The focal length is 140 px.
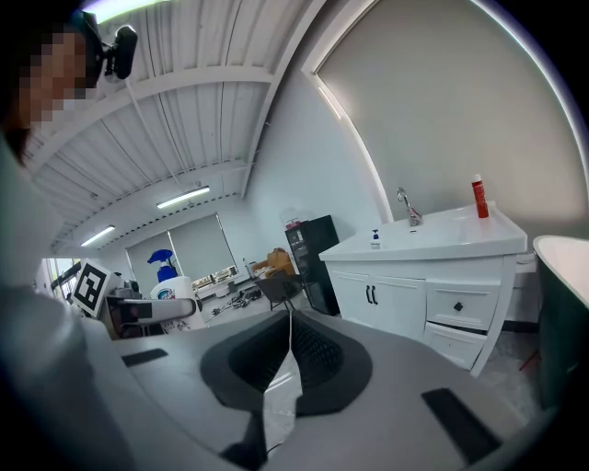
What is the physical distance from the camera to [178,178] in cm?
210.8

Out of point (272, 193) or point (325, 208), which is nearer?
point (325, 208)

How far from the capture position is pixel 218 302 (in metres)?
2.933

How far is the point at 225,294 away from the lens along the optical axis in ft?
10.969

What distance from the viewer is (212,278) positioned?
11.514 ft

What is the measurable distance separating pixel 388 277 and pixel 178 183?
3.232 meters

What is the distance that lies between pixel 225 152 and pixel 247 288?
10.343 feet

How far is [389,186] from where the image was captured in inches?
37.04

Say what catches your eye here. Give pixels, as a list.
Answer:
- sink counter (442,235)

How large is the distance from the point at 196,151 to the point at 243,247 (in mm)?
2671

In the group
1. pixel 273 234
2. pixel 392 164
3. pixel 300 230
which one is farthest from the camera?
pixel 273 234

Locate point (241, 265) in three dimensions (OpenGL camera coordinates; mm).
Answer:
(-1461, -715, -3811)

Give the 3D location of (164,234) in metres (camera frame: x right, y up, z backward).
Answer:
(-3.619, 0.180, -3.097)

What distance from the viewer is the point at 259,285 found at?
1405 millimetres

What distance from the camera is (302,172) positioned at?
5.187 feet

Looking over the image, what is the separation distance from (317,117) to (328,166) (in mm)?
514

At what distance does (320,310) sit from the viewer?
4.763 ft
